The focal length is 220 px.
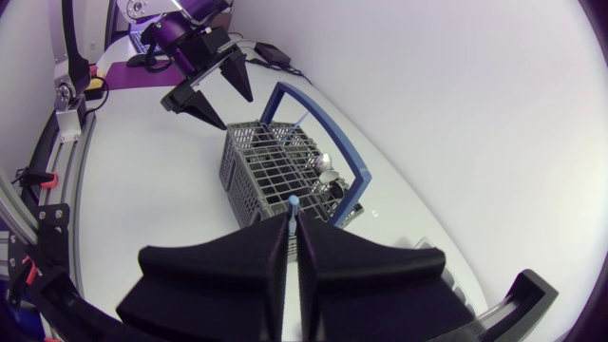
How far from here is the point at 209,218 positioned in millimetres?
334

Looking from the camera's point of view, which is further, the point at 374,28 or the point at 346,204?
the point at 374,28

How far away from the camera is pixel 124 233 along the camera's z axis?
0.801ft

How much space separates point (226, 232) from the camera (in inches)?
12.97

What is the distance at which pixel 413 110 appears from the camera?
2.121 feet

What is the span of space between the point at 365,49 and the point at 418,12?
279 millimetres

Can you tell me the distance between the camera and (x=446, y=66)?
1.694ft

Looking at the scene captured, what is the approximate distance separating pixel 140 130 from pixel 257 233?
488 millimetres

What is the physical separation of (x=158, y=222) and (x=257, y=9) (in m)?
1.713

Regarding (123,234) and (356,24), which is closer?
(123,234)

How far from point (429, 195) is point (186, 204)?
707mm

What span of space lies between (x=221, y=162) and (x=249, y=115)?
0.880 ft

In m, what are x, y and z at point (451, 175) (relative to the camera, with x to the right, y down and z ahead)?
(0.498, 0.048, 0.557)

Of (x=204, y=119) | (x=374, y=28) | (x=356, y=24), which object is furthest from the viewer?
(x=356, y=24)

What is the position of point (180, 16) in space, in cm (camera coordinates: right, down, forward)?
(-16.2, -20.4, 22.5)

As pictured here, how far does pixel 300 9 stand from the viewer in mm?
1018

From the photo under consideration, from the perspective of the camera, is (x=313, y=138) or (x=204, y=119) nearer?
(x=204, y=119)

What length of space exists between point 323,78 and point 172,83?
666 millimetres

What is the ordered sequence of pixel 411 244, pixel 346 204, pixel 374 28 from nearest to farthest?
pixel 346 204 < pixel 411 244 < pixel 374 28

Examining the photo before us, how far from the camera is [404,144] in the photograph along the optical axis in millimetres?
691

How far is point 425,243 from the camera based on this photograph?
401mm

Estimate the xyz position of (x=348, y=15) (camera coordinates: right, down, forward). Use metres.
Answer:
(0.235, -0.643, 0.786)

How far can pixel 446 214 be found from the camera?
576 millimetres
